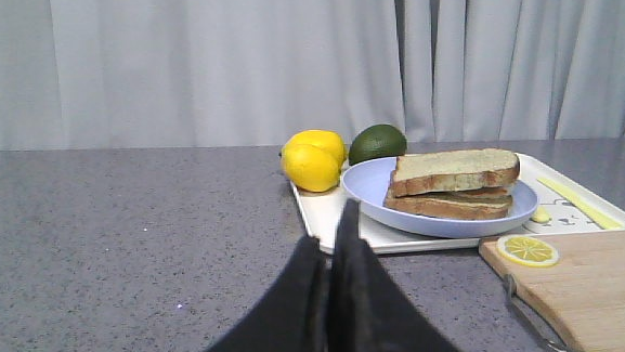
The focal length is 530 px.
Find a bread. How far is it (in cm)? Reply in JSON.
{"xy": [457, 170], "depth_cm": 58.3}
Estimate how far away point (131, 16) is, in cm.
74.3
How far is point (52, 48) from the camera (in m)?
0.73
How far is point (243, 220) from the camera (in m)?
0.59
